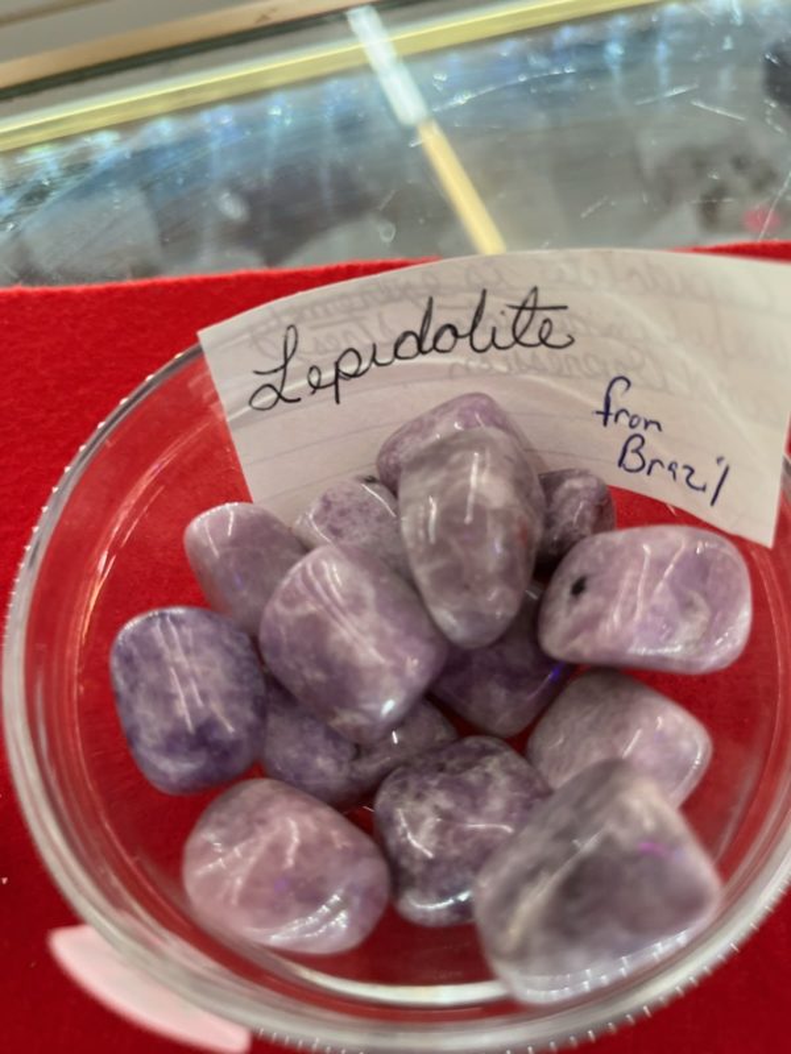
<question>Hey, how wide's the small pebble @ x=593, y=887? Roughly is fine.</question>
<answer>20 millimetres</answer>
